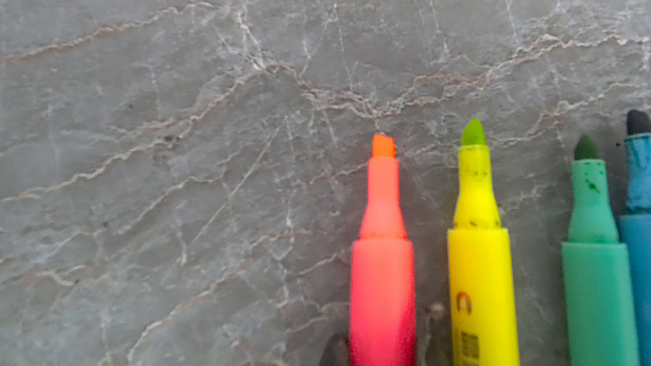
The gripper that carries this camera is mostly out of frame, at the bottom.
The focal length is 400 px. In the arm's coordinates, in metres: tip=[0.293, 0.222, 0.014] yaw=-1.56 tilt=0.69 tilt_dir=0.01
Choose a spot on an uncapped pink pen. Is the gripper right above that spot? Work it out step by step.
Uncapped pink pen: at (381, 282)
Spot straight below the gripper: (375, 359)
Offset right in the picture ≈ 0.001 m
Offset up in the picture ≈ 0.017 m
Picture right, in the arm's axes = (cos(yaw), sin(yaw)) = (cos(-1.56), sin(-1.56)) = (0.011, -1.000)
Picture up, in the arm's axes = (-sin(yaw), cos(yaw)) = (1.000, 0.011)
Move = offset right * picture right + offset up * picture up = 0.001 * (0.011, -1.000) + 0.017 * (1.000, 0.011) = (0.017, -0.001) m
New position = tip + move = (0.293, 0.222) + (0.017, -0.001) = (0.310, 0.221) m
Length of the move = sqrt(0.017^2 + (-0.001)^2) = 0.017 m
Lined up (within 0.02 m)? 0.017 < 0.02, so yes
